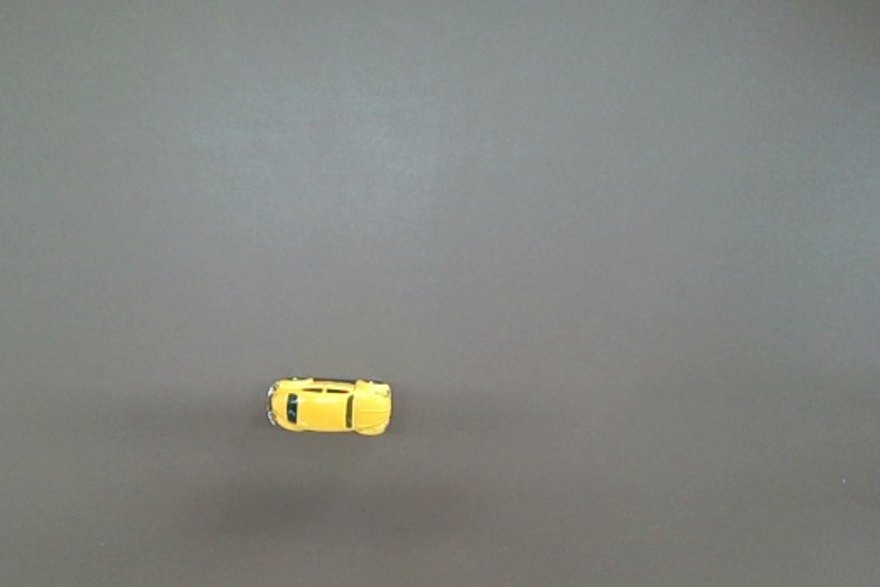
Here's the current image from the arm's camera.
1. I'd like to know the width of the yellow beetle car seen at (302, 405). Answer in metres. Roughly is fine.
0.04 metres
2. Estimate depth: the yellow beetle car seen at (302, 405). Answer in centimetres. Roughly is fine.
56 centimetres
